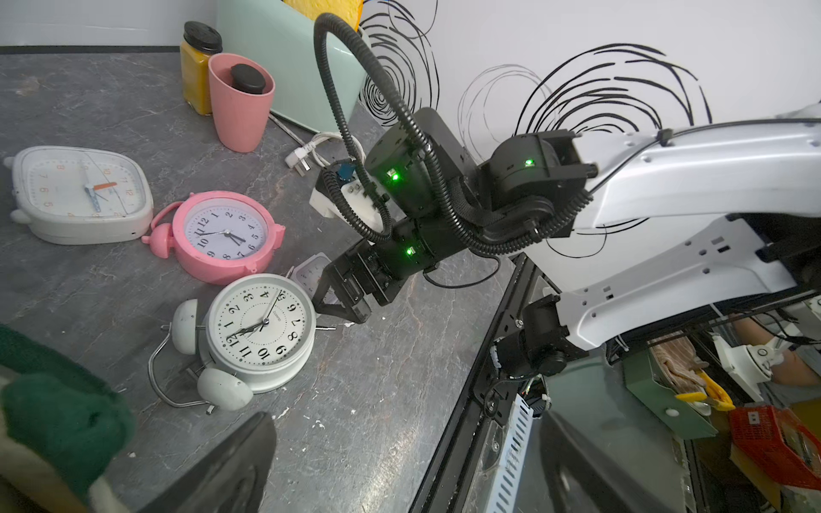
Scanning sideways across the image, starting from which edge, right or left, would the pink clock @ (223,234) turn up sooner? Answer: Left
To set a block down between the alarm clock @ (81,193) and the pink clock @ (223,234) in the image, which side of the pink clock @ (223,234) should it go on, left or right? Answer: Left
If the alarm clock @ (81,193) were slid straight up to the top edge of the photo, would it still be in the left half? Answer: Yes
